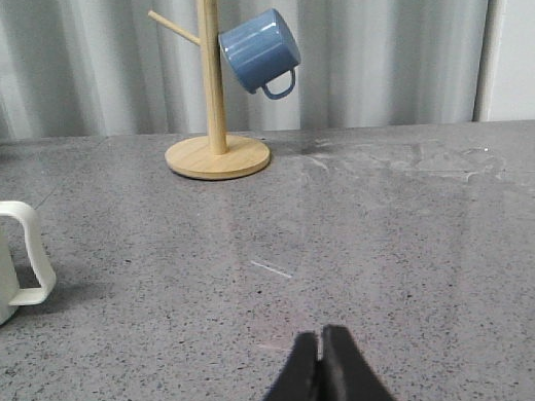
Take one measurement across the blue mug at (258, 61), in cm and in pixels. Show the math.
True size: about 7.7 cm
Edges: (235, 73), (295, 43)
Apparent size = sqrt((295 - 235)^2 + (73 - 43)^2) = 67 px
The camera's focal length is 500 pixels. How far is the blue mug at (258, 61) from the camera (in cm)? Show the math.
Depth = focal length * true size / apparent size = 500 * 7.7 / 67 = 57.5 cm
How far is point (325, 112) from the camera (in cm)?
77.3
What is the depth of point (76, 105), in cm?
74.0
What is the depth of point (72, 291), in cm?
38.4
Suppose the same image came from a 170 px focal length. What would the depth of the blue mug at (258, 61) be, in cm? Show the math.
Depth = focal length * true size / apparent size = 170 * 7.7 / 67 = 19.5 cm
